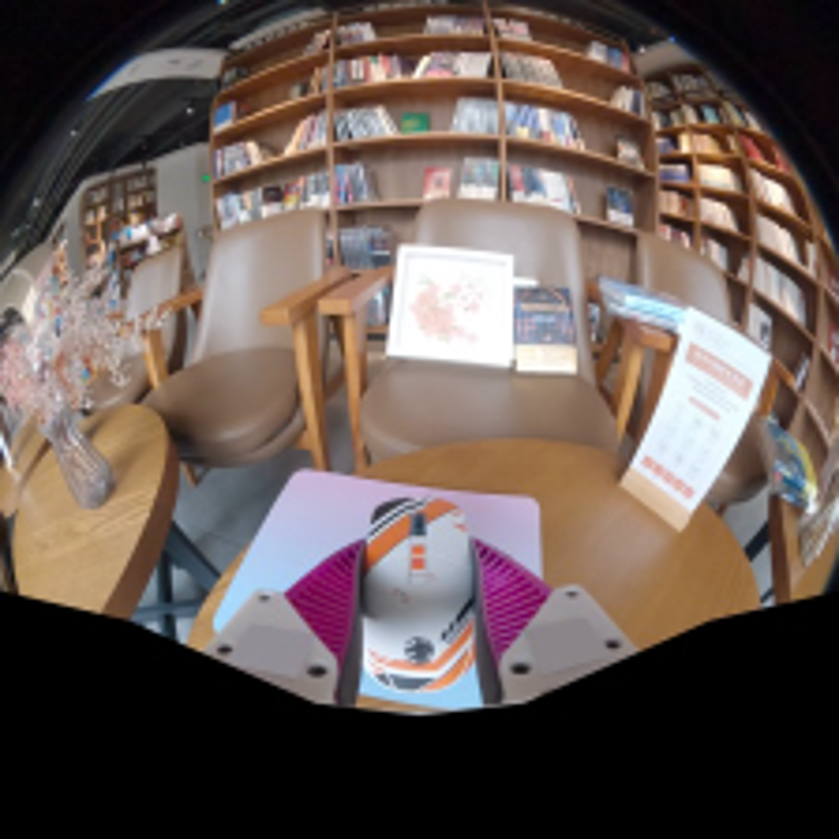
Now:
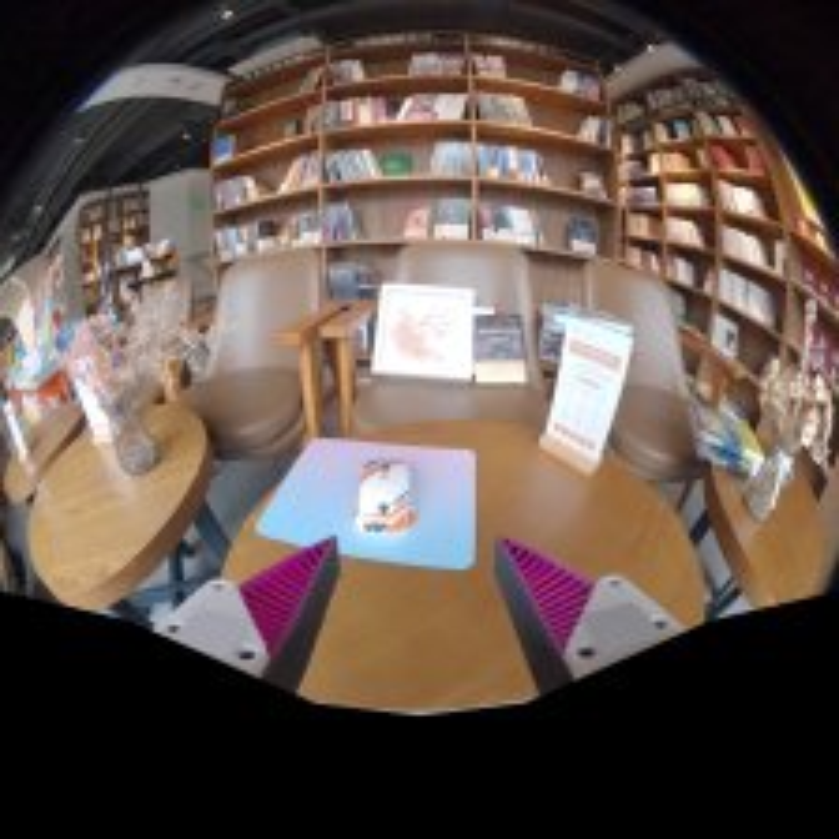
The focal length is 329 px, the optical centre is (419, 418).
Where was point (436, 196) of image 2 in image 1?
[459, 156]
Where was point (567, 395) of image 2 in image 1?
[671, 421]
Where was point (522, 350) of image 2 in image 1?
[571, 332]
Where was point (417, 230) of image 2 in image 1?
[439, 192]
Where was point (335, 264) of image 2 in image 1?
[346, 228]
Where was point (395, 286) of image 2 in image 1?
[416, 249]
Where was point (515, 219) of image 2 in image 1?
[548, 182]
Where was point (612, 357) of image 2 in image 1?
[741, 378]
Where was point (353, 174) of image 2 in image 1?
[366, 133]
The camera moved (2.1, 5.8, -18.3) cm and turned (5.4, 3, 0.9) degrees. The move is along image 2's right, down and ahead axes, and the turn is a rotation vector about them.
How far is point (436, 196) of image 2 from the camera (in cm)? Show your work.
In image 1: (459, 156)
Lens distortion: too large to triangulate
Depth ≈ 170.4 cm
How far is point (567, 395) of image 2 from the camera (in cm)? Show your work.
In image 1: (671, 421)
Lens distortion: too large to triangulate
Depth ≈ 45.4 cm
